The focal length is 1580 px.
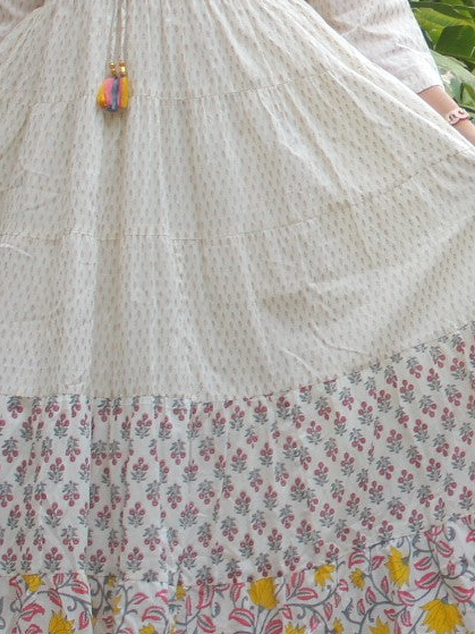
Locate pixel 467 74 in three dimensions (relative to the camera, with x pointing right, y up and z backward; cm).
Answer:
(47, 49, -319)

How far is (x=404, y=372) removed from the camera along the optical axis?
2.13 meters

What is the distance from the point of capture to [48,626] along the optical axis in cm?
200

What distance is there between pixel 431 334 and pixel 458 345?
4 centimetres

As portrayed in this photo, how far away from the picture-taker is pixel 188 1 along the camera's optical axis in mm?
2202

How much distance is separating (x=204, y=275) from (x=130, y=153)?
0.19m

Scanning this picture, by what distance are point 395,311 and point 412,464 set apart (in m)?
0.20

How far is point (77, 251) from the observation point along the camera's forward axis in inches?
81.6

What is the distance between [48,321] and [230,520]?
1.16 ft

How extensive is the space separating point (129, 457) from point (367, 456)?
0.32 m

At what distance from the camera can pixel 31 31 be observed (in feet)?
7.36

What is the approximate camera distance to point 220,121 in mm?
2162

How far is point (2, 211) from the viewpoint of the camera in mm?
2126

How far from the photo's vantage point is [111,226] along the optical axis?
6.97 ft

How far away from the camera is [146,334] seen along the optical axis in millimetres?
2081

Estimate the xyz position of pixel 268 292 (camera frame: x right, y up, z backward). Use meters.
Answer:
(0.04, 0.03, -2.14)

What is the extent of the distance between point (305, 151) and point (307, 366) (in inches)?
11.8

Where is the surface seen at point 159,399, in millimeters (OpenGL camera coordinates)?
(-102, -107, -2073)
